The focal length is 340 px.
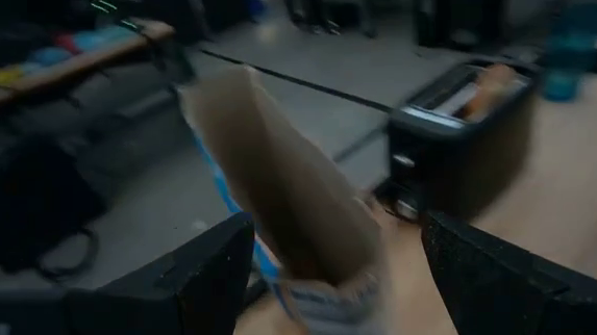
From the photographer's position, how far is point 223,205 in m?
1.95

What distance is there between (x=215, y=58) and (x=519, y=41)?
3234mm

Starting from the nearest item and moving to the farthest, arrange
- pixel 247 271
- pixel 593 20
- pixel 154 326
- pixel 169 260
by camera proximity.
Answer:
pixel 154 326, pixel 169 260, pixel 247 271, pixel 593 20

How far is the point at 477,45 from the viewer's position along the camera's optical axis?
2747mm

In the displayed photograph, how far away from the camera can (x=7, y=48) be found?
2103 mm

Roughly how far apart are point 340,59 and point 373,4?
42.75 inches

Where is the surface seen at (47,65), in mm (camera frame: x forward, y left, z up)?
(2099, 1522, 623)

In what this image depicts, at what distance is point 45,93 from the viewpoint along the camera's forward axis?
2.14 meters

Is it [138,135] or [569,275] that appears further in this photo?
[138,135]

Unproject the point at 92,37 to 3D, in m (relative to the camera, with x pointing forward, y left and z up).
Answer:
(2.338, 1.399, 0.881)

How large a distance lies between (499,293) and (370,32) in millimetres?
3943

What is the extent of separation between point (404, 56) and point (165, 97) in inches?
82.76

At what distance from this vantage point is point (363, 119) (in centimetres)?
235.0

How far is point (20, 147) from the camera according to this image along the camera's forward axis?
1860 millimetres

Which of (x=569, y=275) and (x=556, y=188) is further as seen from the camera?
(x=556, y=188)

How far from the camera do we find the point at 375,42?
134.69 inches

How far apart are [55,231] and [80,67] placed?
3.242 ft

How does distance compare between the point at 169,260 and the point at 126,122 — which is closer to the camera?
the point at 169,260

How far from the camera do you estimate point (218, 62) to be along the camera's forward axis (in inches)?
159.08

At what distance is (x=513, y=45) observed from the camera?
259.2 centimetres

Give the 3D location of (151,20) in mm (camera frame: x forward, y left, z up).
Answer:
(2459, 1052, 1058)

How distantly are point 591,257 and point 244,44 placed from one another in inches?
176.74

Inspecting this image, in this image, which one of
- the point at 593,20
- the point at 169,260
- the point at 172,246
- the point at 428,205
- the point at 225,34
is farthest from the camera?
the point at 225,34
